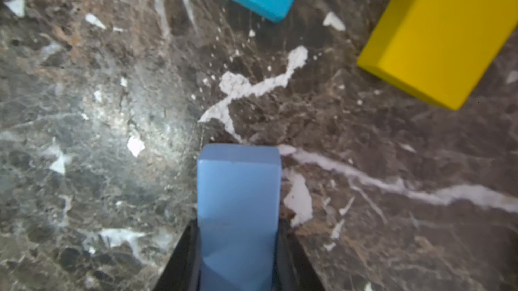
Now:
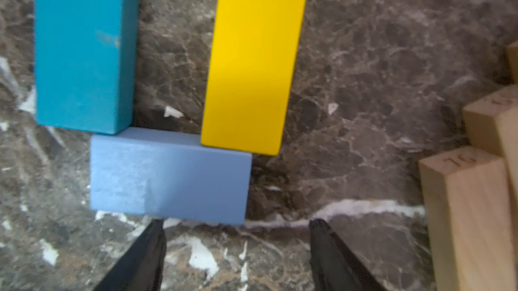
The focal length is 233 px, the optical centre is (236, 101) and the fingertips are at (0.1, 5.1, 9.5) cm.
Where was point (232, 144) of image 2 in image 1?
[411, 79]
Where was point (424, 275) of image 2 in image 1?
out of view
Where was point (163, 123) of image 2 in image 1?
[315, 32]
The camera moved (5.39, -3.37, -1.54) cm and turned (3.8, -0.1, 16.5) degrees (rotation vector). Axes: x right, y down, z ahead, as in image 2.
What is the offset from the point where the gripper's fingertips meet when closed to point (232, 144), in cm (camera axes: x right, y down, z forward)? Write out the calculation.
In image 1: (411, 79)
Lens distortion: small
Corrected for the turn = (411, 79) rotated by (-3.8, 0.1, -16.5) degrees = (399, 46)
Parallax in x = 399 - 232 = 167 px
Pixels from centre = 399 - 236 = 163 px
Depth = (focal length * move right - pixels from centre * move ahead) / parallax = (233 * 5.39 - 163 * (-1.54)) / 167 = (1255.87 - (-251.02)) / 167 = 1506.89 / 167 = 9.0 cm
Right of the camera = (x - centre x) * depth / focal length = (232 - 236) * 9.0 / 233 = -0.2 cm
Down from the camera = (y - centre y) * depth / focal length = (144 - 101) * 9.0 / 233 = 1.7 cm
Offset = (right, down, depth) - fingertips = (-0.2, 1.7, 9.0) - (0.1, 5.1, 9.5) = (-0.3, -3.4, -0.5) cm
Would the fingertips close on that exact spot? no
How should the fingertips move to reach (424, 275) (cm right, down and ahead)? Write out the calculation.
In image 1: out of view, so can't triangulate
Depth by eye ~ 11.5 cm
Right of the camera ~ 9.3 cm
Down from the camera ~ 8.1 cm
Offset = (right, down, depth) - fingertips = (9.3, 8.1, 11.5) - (0.1, 5.1, 9.5) = (9.2, 3.0, 2.0) cm
Would the fingertips close on that exact spot? no
